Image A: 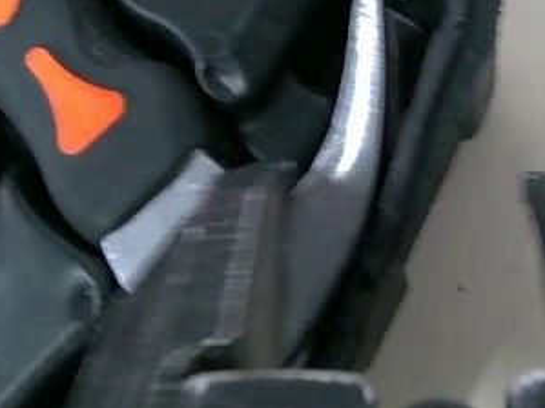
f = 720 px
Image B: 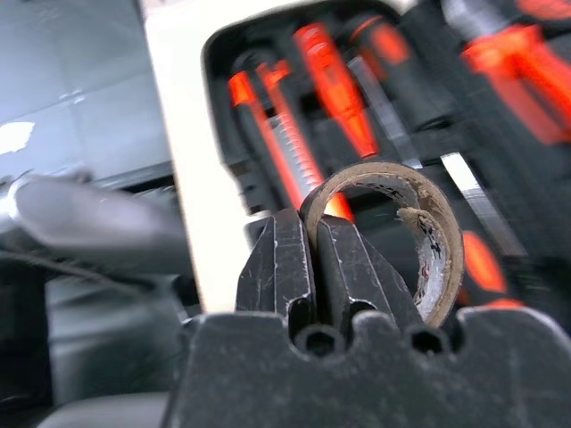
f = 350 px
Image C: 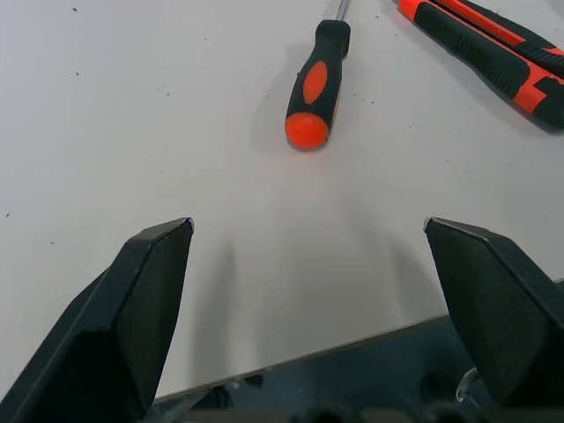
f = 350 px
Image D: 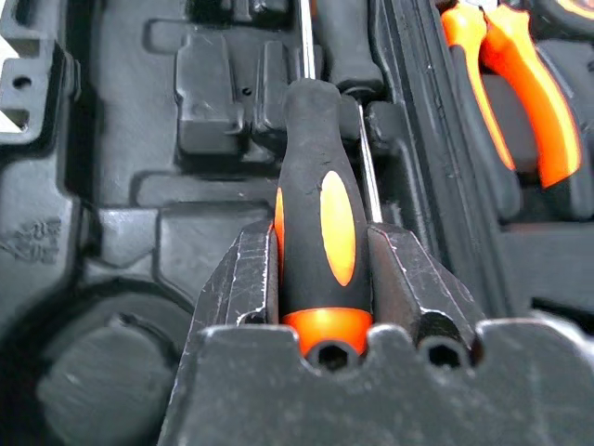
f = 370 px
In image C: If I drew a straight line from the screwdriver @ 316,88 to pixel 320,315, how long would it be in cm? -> 10.9
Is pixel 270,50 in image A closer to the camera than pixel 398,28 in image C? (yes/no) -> yes
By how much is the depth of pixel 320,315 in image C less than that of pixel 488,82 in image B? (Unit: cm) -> 7.4
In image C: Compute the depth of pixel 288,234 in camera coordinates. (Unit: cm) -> 15.6
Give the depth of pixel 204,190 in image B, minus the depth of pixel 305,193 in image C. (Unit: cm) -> 4.6
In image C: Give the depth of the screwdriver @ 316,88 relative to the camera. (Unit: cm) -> 17.5
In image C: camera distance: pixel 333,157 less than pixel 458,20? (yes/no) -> yes
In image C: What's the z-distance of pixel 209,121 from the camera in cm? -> 19.0
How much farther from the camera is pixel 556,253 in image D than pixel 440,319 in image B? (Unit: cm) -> 3.0
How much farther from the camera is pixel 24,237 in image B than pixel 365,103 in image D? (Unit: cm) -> 18.3
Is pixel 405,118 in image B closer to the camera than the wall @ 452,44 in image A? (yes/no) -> no
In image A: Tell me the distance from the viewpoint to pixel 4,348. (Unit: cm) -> 12.0
